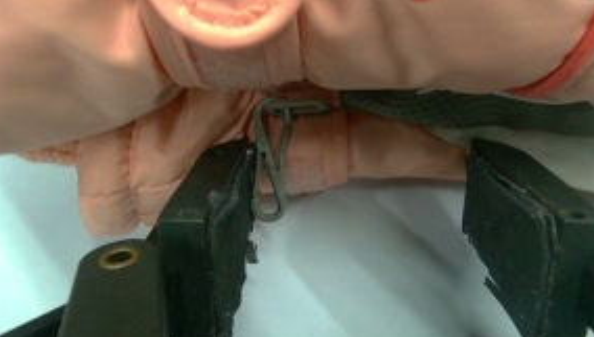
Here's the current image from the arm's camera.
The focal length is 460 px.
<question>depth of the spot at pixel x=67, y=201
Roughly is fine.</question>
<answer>14 cm.</answer>
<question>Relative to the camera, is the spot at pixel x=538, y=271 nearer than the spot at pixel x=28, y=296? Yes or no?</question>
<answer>Yes.</answer>
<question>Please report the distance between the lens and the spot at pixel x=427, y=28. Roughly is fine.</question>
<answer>7 cm.</answer>
